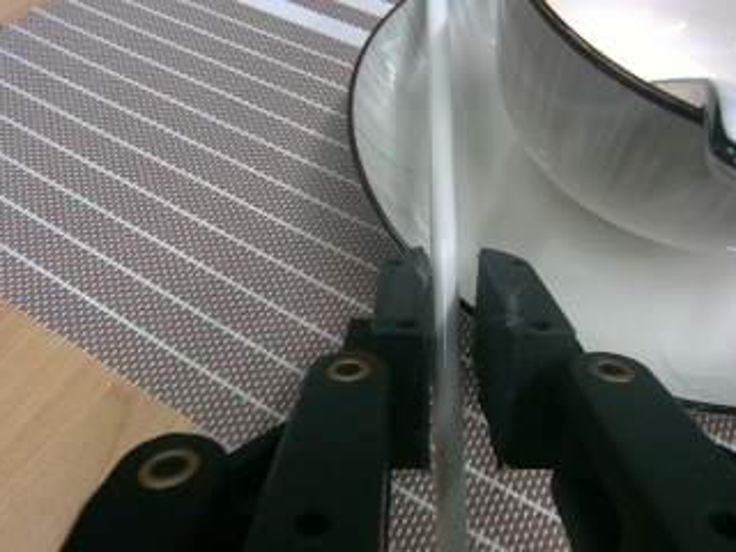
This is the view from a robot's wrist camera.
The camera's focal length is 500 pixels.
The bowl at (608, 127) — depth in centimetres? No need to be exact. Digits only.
9

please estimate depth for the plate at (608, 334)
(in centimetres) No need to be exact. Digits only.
13

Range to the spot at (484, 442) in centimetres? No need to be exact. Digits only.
12

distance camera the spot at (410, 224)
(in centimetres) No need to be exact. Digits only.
13

